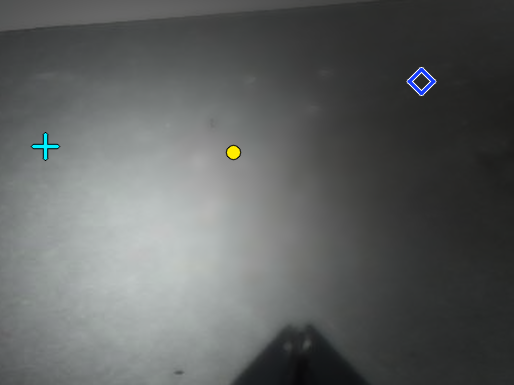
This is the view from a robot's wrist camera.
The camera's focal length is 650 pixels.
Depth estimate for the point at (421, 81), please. 52.1 cm
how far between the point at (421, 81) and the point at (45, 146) 29.3 cm
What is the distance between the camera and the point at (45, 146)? 48.2 cm
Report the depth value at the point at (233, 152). 44.9 cm
